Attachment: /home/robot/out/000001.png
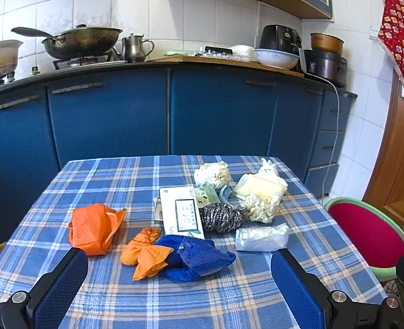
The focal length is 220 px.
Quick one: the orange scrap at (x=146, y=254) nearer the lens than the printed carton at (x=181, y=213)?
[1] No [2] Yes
2

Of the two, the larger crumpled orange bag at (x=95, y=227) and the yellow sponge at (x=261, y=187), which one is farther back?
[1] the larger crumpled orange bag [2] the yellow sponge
2

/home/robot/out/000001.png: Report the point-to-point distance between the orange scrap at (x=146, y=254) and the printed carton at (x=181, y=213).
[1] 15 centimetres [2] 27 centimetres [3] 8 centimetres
3

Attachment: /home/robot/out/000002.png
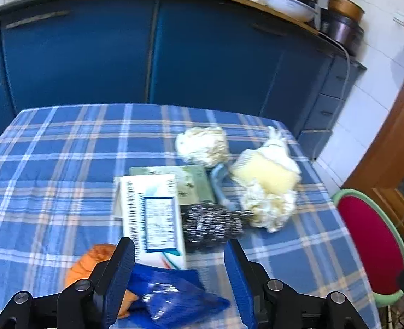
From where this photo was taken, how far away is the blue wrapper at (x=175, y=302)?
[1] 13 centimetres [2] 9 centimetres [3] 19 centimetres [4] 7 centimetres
1

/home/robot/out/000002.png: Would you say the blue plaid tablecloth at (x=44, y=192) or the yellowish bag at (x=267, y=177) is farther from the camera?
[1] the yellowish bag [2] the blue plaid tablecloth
1

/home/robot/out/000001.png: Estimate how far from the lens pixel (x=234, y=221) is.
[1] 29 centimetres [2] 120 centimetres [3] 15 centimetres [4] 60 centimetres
1

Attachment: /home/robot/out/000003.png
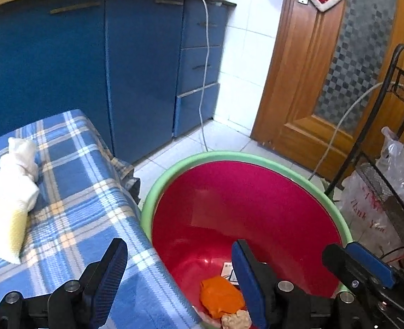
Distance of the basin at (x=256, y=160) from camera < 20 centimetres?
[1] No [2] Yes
1

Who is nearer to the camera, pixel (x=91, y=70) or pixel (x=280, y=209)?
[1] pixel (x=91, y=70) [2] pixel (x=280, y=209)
2

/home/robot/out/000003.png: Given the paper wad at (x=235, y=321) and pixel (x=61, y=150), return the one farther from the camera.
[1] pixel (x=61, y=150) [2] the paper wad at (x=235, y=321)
2

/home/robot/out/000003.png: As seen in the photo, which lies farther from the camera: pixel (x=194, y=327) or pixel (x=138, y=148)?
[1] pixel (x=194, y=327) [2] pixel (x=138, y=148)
2

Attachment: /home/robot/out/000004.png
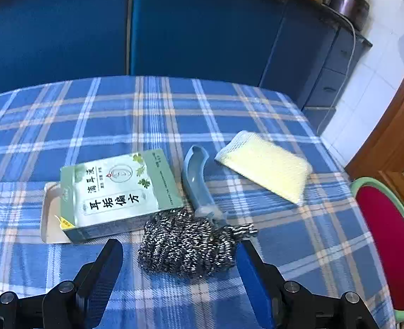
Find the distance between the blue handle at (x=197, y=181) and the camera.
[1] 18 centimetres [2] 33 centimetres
1

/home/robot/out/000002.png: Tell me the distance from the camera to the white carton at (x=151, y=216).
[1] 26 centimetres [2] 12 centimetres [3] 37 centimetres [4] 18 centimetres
4

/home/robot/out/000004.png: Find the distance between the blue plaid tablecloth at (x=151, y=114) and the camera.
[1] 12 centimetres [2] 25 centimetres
2

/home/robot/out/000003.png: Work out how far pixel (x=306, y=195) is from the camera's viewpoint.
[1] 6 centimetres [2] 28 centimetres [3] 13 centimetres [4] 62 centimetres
2

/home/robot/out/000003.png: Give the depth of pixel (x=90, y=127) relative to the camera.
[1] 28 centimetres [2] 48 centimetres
1

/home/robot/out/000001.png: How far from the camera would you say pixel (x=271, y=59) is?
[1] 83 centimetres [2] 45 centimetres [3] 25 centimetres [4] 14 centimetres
1

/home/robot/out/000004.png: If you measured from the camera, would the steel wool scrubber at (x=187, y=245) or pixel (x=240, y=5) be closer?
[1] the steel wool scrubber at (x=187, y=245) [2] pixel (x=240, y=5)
1

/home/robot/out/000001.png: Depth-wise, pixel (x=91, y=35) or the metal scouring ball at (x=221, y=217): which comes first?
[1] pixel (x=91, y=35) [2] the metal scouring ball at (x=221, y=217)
2

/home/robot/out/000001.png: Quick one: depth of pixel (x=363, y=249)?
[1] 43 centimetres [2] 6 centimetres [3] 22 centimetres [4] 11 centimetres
1

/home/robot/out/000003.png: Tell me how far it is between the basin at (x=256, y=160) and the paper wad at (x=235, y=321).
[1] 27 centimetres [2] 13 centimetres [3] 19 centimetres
1

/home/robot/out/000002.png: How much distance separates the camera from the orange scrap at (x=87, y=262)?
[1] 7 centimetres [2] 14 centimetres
2

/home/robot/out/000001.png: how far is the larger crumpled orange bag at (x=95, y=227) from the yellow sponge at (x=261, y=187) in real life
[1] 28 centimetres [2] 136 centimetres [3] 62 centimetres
1

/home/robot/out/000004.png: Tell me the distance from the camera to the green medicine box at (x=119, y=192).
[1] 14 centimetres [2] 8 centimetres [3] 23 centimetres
1

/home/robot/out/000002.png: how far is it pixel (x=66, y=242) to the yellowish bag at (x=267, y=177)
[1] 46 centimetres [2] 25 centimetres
2

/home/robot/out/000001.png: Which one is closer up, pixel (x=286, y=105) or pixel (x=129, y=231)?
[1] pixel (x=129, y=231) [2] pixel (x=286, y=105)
1

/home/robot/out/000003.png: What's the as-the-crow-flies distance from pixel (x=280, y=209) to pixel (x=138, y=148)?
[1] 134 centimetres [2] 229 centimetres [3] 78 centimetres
3

